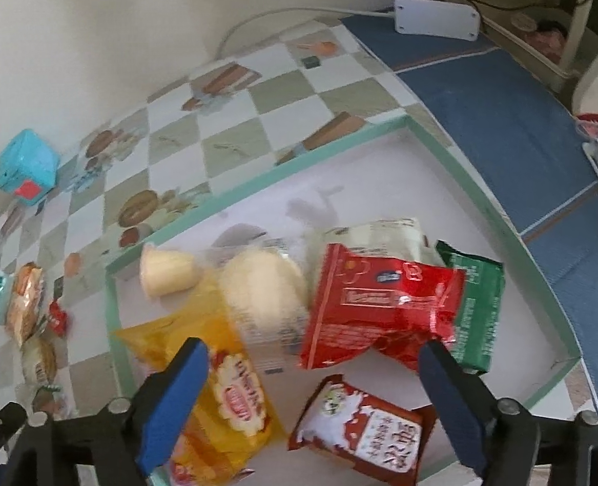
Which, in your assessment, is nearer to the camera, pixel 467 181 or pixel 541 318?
pixel 541 318

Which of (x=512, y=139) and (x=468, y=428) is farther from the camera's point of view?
(x=512, y=139)

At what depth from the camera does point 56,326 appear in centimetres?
24.0

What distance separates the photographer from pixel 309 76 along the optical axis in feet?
1.062

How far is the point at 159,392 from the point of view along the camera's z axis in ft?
0.249

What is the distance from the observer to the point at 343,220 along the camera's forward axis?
0.236 m

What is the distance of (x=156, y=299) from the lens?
9.39 inches

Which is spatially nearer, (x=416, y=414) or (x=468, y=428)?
(x=468, y=428)

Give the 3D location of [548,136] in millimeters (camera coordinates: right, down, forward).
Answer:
(254, -114, 236)

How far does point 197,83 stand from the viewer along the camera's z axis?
35.8 cm

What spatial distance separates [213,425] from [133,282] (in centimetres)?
16.6

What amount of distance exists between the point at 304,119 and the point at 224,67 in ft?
0.539

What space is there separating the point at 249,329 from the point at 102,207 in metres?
0.250

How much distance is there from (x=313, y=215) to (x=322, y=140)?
0.255ft

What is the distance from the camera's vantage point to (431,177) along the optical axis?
0.237m

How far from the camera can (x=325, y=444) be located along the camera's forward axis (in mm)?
139

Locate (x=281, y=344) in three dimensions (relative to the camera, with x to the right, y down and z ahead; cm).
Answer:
(-1.1, 5.8, 17.5)
